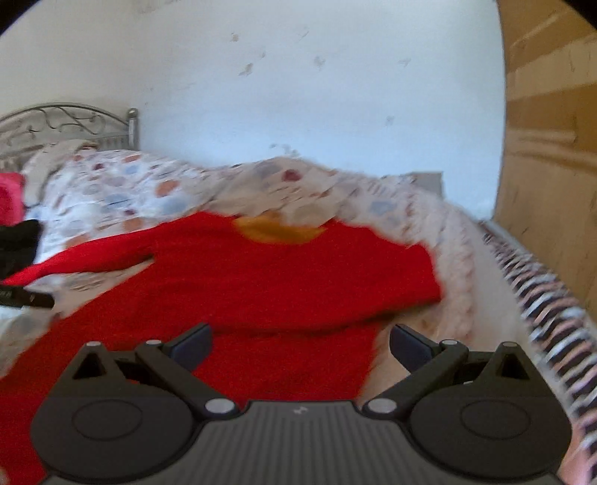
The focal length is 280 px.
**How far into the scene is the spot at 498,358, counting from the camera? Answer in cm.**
That's 6.6 cm.

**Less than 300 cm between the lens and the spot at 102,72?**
yes

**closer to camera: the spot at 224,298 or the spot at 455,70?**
Going with the spot at 224,298.

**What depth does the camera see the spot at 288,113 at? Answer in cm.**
Looks like 131.7 cm.

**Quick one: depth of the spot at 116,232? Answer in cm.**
Around 49.2 cm.

